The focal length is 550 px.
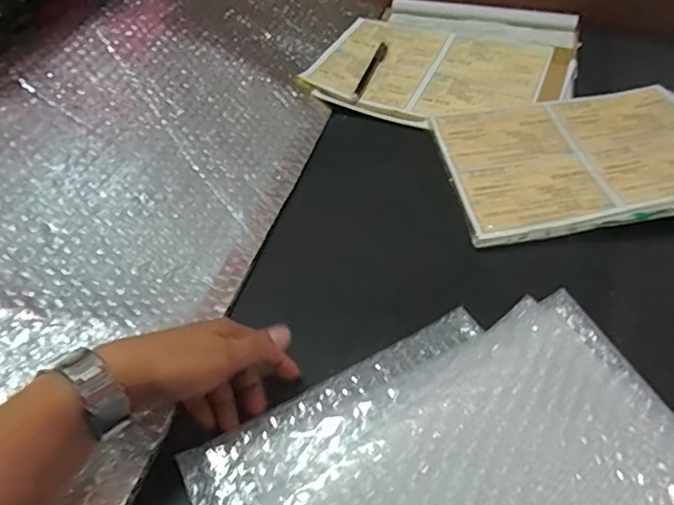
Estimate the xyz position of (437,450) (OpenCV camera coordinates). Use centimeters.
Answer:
(5.7, 11.3, 31.1)

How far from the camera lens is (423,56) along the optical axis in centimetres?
76.5

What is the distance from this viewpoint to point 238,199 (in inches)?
22.69

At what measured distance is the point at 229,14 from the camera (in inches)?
29.94

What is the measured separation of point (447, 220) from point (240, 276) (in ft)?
0.68

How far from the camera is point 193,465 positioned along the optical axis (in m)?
0.39

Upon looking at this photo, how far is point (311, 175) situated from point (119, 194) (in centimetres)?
19.5

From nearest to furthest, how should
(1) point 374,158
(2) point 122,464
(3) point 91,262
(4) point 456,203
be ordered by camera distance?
(2) point 122,464 < (3) point 91,262 < (4) point 456,203 < (1) point 374,158

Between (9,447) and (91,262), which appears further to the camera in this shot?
(91,262)

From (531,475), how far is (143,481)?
0.26m

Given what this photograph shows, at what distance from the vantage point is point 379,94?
70.8 cm

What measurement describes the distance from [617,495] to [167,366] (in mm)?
274

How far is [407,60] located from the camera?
0.76 metres

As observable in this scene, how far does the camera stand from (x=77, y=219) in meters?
0.51

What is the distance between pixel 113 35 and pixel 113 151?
0.587 feet

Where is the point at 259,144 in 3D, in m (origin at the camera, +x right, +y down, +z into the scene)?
(-0.087, -0.122, 0.630)

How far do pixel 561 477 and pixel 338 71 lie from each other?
0.58 meters

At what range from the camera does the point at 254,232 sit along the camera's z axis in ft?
1.82

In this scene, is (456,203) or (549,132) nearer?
(456,203)

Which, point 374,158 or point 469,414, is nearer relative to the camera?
point 469,414

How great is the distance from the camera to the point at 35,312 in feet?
1.45

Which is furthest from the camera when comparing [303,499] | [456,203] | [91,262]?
[456,203]

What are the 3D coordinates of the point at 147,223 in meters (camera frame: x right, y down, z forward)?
(-0.175, -0.027, 0.529)
